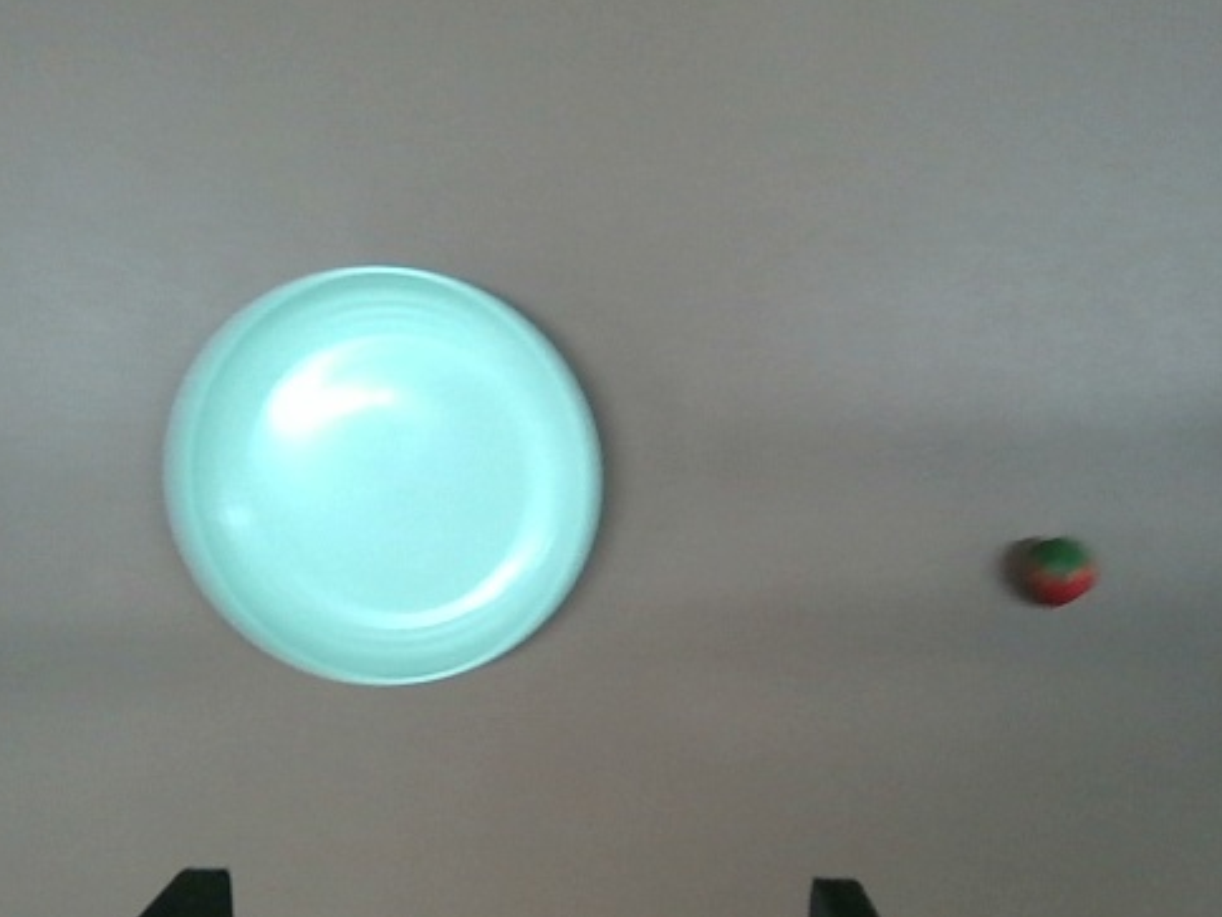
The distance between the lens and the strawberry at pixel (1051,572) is 49 centimetres.
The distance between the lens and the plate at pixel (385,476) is 48 centimetres.
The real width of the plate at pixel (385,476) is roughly 21 centimetres.
